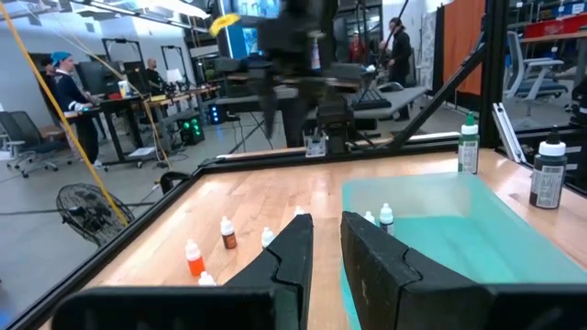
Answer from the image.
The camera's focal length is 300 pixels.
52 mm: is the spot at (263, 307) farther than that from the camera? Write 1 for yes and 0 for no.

0

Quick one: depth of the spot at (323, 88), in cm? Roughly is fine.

36 cm.

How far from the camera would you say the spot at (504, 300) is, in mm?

34 mm.

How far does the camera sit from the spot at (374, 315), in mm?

72 mm.

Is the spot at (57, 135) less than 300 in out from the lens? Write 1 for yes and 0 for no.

1

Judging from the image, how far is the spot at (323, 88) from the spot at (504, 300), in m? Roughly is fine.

0.34 m.

